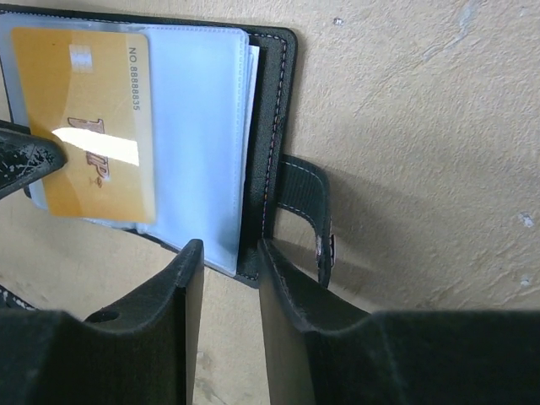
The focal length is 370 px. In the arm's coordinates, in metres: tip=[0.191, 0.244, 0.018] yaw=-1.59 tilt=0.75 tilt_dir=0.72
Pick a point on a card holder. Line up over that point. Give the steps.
Card holder: pixel (285, 181)
Where the gripper would land: (234, 243)
Gap right in the picture ≈ 0.019 m
Gap up in the picture ≈ 0.028 m
Picture right, in the arm's axes = (cos(yaw), sin(yaw)) = (cos(-1.59), sin(-1.59)) = (-0.019, -1.000)
Picture up, in the arm's axes = (-sin(yaw), cos(yaw)) = (1.000, -0.019)
Move = gap right * picture right + gap up * picture up = 0.019 * (-0.019, -1.000) + 0.028 * (1.000, -0.019) = (0.028, -0.020) m
New position = tip + move = (0.191, 0.244) + (0.028, -0.020) = (0.219, 0.224) m
Distance to move = sqrt(0.028^2 + (-0.020)^2) = 0.034 m
Lined up to begin with (within 0.02 m)? 0.034 >= 0.02, so no
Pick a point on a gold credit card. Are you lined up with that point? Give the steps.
Gold credit card: pixel (83, 67)
Where the gripper would land: (234, 243)
Gap right in the picture ≈ -0.063 m
Gap up in the picture ≈ 0.068 m
Picture right, in the arm's axes = (cos(yaw), sin(yaw)) = (cos(-1.59), sin(-1.59)) = (-0.019, -1.000)
Picture up, in the arm's axes = (-sin(yaw), cos(yaw)) = (1.000, -0.019)
Move = gap right * picture right + gap up * picture up = -0.063 * (-0.019, -1.000) + 0.068 * (1.000, -0.019) = (0.069, 0.062) m
New position = tip + move = (0.191, 0.244) + (0.069, 0.062) = (0.260, 0.306) m
Distance to move = sqrt(0.069^2 + 0.062^2) = 0.093 m
Lined up (within 0.02 m)? 0.093 >= 0.02, so no
